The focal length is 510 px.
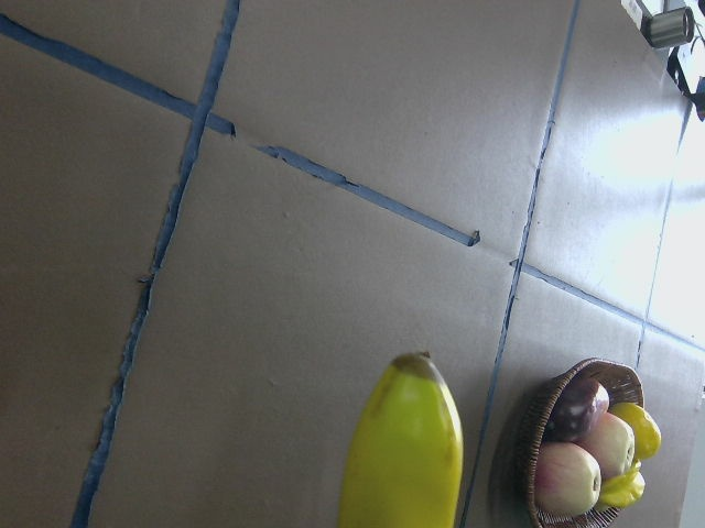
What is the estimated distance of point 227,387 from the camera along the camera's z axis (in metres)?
0.35

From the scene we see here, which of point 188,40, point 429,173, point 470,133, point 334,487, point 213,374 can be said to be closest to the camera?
point 188,40

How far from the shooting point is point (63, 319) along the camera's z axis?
11.22 inches

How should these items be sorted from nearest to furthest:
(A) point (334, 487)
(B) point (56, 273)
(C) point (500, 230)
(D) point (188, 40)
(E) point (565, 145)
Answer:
(B) point (56, 273) < (D) point (188, 40) < (A) point (334, 487) < (C) point (500, 230) < (E) point (565, 145)

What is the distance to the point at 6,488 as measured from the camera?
27.3 centimetres

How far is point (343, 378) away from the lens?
1.388ft

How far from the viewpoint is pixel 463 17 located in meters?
0.48

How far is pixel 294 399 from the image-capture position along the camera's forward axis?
39.2cm

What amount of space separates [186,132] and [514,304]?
40.8 centimetres

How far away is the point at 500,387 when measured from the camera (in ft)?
1.88

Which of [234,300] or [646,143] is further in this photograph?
[646,143]

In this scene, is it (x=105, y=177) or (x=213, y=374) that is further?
(x=213, y=374)

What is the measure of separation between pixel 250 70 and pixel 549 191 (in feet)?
1.32

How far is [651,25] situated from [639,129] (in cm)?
19.9

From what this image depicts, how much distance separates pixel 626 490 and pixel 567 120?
1.511 feet

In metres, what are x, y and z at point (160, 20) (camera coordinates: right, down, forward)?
(-0.115, -0.148, 0.306)

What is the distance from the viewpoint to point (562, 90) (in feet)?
2.00

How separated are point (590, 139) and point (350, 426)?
0.49 metres

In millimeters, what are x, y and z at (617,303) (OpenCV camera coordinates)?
(393, 54, 761)

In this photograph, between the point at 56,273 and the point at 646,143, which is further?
the point at 646,143

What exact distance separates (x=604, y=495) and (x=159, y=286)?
0.58 meters

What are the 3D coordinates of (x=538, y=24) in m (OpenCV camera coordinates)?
(0.205, -0.268, 0.565)

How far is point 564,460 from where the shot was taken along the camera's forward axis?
0.57 meters
